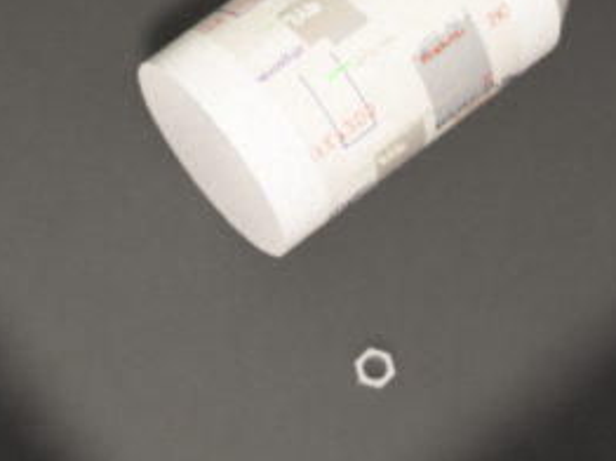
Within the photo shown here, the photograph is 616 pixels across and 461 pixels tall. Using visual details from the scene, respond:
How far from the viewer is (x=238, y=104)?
0.491 metres

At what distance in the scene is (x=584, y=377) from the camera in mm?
545

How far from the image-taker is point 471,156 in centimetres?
56.0

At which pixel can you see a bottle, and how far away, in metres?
(379, 36), 0.500 metres

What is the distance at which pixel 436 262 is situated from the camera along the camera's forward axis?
21.66 inches

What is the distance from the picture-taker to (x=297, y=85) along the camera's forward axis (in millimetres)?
494

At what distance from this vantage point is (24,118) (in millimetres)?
551

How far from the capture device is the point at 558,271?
21.75 inches
